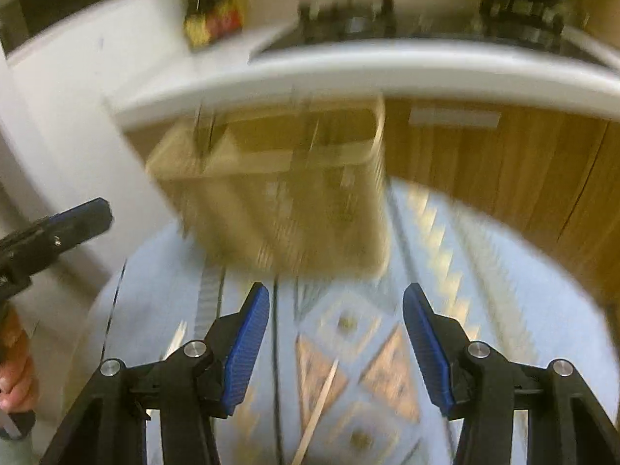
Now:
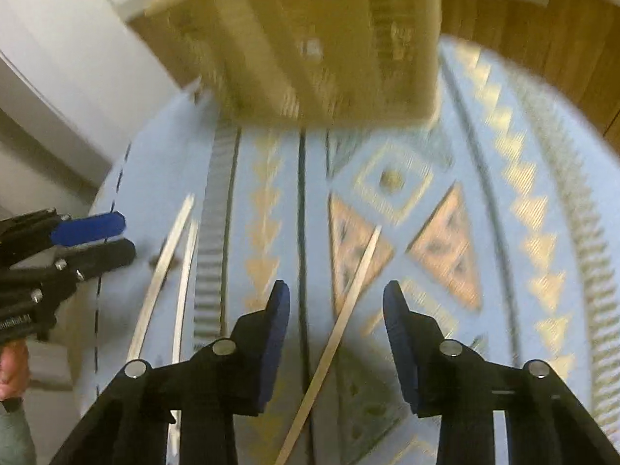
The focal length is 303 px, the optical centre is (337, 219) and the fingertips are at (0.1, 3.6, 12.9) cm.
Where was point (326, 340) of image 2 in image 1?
[296, 448]
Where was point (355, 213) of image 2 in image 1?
[318, 350]
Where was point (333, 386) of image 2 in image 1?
out of view
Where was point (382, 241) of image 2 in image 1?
[339, 372]
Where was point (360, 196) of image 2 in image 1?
[322, 337]
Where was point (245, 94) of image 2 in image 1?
[228, 244]
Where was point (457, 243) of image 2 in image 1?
[399, 372]
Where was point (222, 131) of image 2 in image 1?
[209, 269]
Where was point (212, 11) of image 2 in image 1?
[201, 187]
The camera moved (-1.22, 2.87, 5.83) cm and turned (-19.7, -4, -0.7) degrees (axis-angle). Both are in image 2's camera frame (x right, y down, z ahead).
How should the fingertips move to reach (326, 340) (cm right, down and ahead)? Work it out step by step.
Same point in image 1: (296, 448)
Lens distortion: too large to triangulate
Estimated depth ≈ 18.1 cm
Right of the camera ≈ -0.7 cm
Down from the camera ≈ 7.6 cm
From the fingertips = (right, down, depth) - fingertips = (-0.7, 7.6, 18.1) - (0.1, 3.6, 12.9) = (-0.8, 4.0, 5.2) cm
Would the fingertips close on that exact spot? no
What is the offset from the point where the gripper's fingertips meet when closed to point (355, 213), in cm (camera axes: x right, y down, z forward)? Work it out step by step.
Same point in image 1: (318, 350)
Lens distortion: too large to triangulate
Estimated depth ≈ 20.9 cm
Right of the camera = (x - centre x) × depth / focal length = (355 - 337) × 20.9 / 303 = 1.2 cm
Down from the camera = (y - centre y) × depth / focal length = (213 - 219) × 20.9 / 303 = -0.4 cm
From the fingertips = (right, down, depth) - fingertips = (1.2, -0.4, 20.9) - (0.1, 3.6, 12.9) = (1.1, -4.0, 8.0) cm
Would the fingertips close on that exact spot? no
